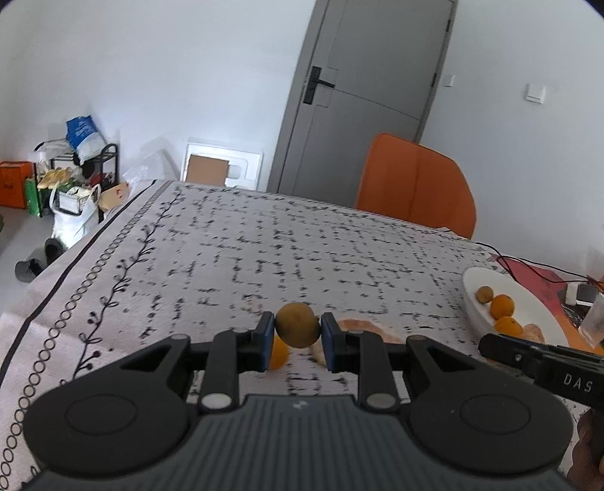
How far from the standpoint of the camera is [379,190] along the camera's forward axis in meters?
0.70

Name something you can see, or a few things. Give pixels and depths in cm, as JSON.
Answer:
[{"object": "brown kiwi", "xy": [297, 325], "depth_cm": 13.2}]

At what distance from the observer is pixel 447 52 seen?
4.168ft

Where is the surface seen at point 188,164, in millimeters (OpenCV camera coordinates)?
(-653, -515, 1494)

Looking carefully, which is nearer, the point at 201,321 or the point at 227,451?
the point at 227,451

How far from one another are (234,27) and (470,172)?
4.831 feet

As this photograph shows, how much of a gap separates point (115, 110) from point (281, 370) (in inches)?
71.84

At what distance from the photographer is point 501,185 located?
3.183 feet

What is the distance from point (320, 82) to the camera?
137.9 cm

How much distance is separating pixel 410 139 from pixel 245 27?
1.23 meters

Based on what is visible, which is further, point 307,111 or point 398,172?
point 307,111

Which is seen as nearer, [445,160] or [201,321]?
[201,321]

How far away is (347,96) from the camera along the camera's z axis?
56.59 inches

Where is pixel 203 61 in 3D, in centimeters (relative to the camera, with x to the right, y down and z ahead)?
(-54.2, -106.8, 123.9)

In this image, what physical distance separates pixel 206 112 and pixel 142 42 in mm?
651

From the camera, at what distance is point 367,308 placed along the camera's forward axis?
273mm

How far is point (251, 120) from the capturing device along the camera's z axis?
1.47m

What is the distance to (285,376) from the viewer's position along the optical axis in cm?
18.9
